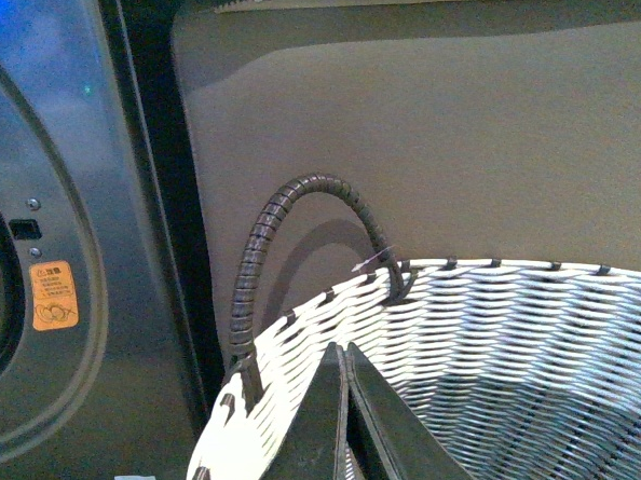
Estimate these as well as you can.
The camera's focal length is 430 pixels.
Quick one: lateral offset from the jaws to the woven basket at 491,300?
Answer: right 13.9 centimeters
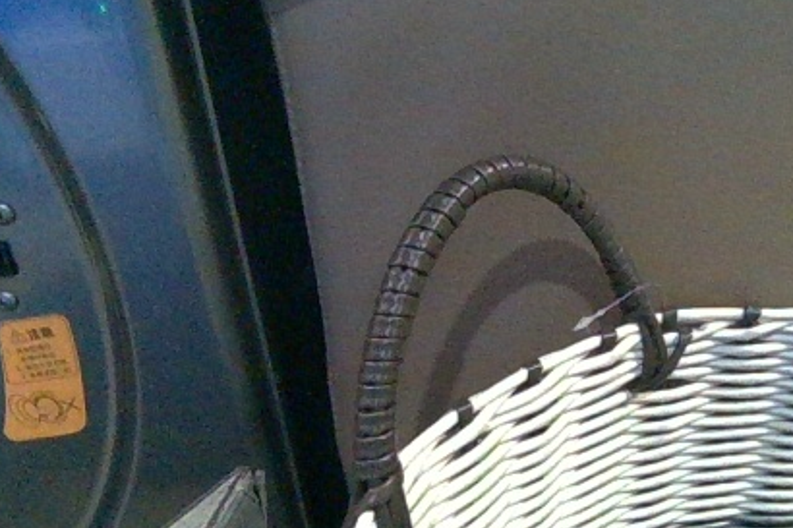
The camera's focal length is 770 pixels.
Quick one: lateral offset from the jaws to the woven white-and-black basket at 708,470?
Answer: right 8.7 centimeters
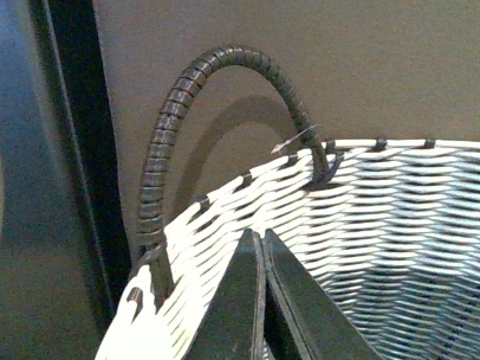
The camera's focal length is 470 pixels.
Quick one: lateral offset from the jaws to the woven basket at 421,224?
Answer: right 14.5 centimeters
